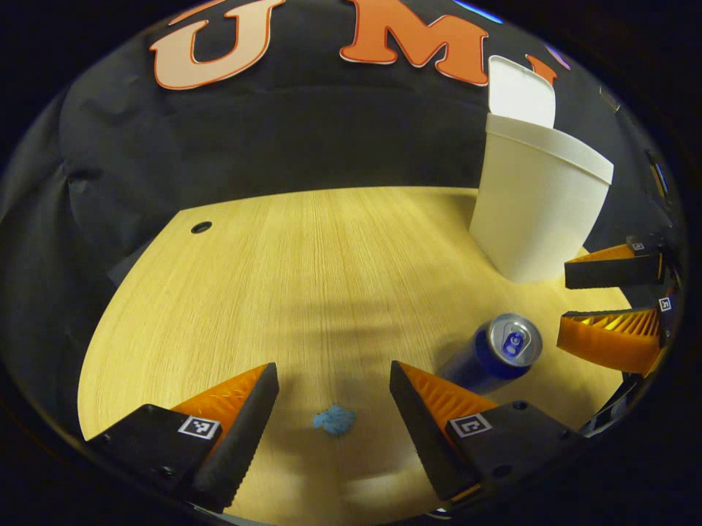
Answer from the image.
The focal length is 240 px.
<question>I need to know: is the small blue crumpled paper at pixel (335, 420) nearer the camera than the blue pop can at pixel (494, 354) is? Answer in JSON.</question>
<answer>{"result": false}</answer>
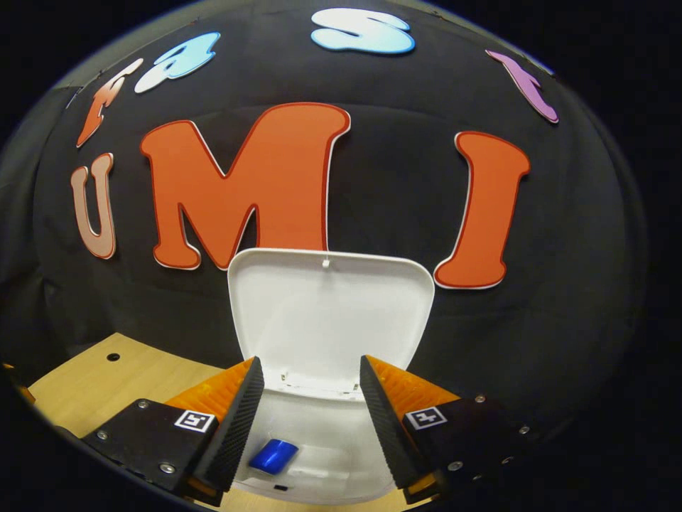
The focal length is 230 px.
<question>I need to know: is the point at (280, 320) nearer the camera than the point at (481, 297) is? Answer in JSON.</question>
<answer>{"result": true}</answer>
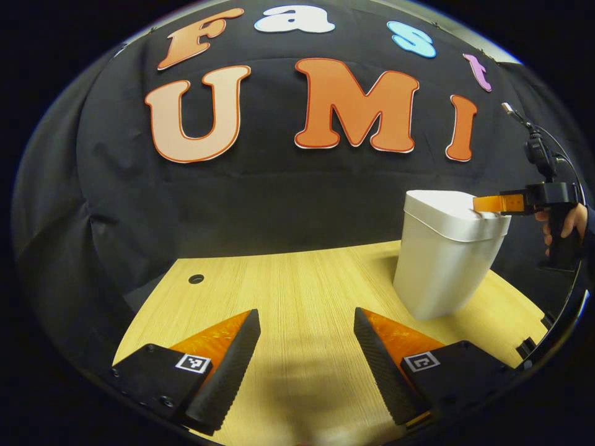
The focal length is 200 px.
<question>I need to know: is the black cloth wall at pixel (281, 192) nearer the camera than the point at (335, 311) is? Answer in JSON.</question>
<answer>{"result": false}</answer>
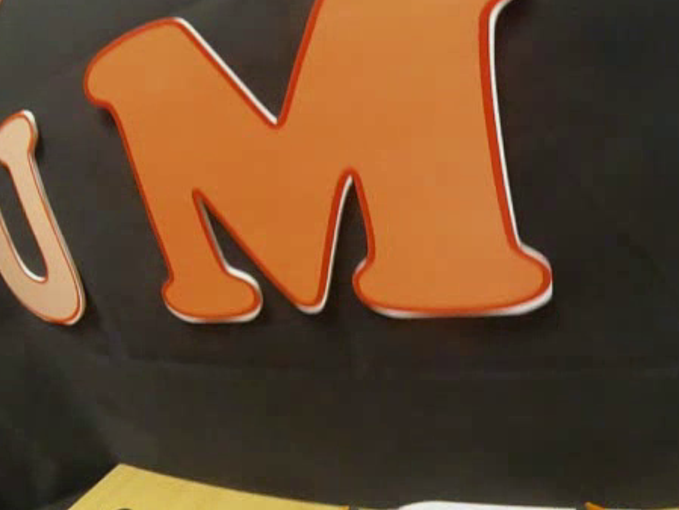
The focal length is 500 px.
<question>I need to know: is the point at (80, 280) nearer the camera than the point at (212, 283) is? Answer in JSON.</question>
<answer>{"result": false}</answer>
